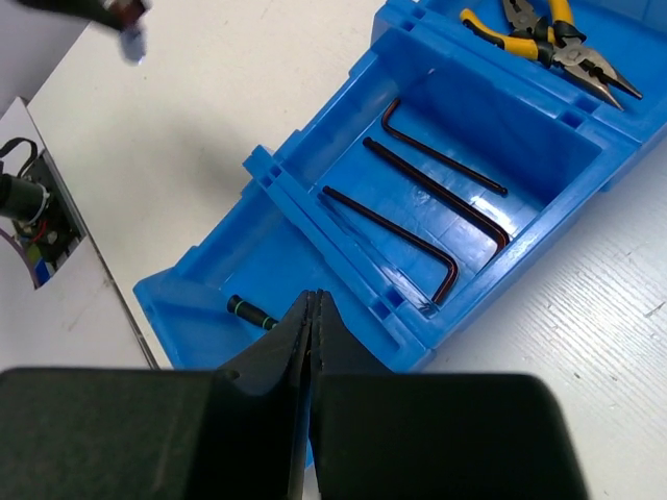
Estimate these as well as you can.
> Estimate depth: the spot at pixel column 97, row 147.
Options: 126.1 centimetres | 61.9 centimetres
61.9 centimetres
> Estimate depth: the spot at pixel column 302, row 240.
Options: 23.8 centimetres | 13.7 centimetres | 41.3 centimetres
41.3 centimetres
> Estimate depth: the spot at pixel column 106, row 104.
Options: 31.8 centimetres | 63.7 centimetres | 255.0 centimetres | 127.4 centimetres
63.7 centimetres
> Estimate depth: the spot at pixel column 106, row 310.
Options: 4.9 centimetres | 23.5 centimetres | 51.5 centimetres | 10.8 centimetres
51.5 centimetres
